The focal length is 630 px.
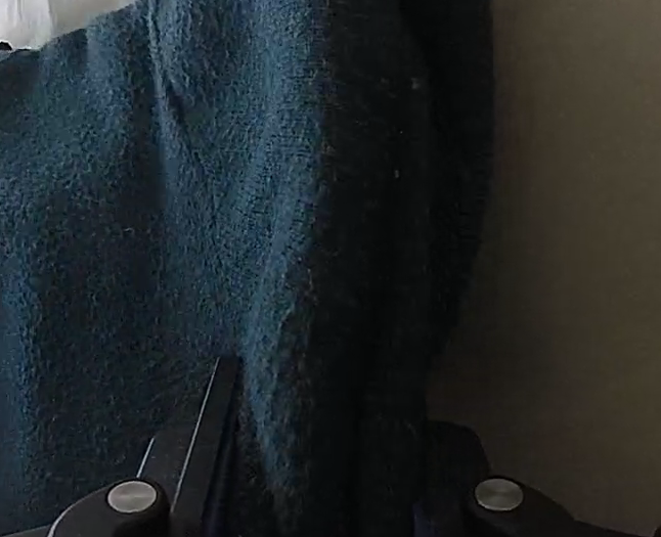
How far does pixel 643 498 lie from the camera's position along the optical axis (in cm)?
10.3

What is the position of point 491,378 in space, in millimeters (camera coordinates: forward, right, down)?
(125, 33, 23)

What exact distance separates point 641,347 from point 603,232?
2.4cm

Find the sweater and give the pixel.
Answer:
[166,189]

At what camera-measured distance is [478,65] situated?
0.119 meters

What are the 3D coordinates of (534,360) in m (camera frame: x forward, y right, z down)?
(0.120, 0.040, 0.019)

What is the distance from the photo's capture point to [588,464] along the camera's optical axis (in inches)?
4.32

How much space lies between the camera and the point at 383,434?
0.306 ft

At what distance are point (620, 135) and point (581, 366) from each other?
0.046m

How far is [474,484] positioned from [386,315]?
30mm

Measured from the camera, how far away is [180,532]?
3.10 inches

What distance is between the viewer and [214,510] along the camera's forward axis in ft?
0.274

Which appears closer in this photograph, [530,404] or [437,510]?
[437,510]

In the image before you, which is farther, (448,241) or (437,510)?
(448,241)

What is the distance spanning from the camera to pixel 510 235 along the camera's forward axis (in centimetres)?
12.7

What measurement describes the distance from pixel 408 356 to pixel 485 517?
1.15 inches

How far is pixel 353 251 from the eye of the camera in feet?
0.316
